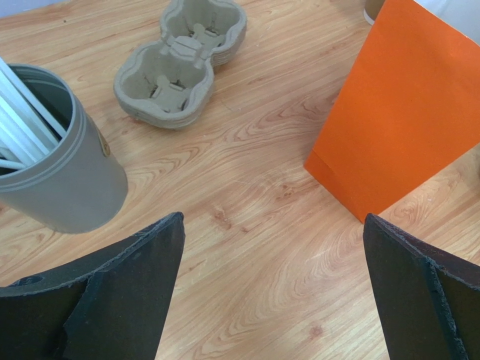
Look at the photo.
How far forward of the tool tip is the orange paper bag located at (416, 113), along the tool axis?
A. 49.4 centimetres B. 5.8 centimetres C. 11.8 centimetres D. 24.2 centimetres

C.

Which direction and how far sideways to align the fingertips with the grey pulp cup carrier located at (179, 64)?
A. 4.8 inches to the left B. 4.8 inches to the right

A.

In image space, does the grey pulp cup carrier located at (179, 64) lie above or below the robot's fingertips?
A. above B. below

A.

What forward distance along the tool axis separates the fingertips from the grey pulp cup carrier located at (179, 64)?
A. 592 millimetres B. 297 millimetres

B.

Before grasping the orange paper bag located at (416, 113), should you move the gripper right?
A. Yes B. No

A.

